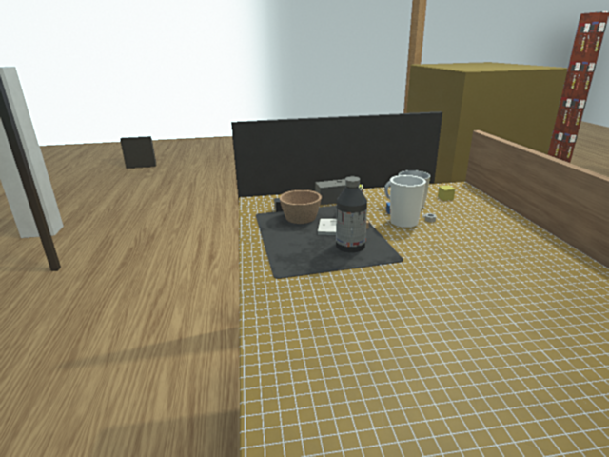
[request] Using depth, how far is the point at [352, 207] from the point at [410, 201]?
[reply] 20.4cm
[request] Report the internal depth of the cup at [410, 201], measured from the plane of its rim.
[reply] 10.2cm
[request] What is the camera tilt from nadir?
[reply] 65 deg
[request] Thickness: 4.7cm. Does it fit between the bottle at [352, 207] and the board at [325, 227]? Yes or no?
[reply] No
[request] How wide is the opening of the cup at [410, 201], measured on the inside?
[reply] 7.5cm
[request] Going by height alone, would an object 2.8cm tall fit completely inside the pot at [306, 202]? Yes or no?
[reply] Yes
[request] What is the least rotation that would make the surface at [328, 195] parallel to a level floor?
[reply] 90 deg
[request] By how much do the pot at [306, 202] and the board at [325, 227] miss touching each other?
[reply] 1.7cm
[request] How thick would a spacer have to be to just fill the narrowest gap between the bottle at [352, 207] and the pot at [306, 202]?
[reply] 11.5cm
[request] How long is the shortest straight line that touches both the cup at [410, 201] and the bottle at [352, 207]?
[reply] 12.7cm
